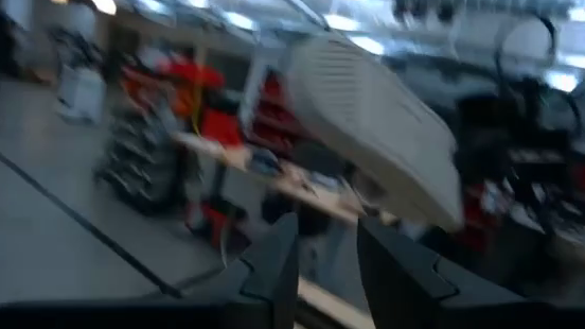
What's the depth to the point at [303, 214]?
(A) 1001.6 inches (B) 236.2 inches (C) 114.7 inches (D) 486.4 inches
(C) 114.7 inches
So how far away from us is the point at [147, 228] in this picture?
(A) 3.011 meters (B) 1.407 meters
(A) 3.011 meters
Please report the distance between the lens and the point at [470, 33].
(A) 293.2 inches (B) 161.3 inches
(B) 161.3 inches
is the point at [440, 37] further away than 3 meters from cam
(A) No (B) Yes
(B) Yes
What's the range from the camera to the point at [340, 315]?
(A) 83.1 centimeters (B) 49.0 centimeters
(A) 83.1 centimeters
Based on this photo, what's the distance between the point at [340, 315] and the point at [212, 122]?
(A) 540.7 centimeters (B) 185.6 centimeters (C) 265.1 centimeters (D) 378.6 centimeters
(C) 265.1 centimeters
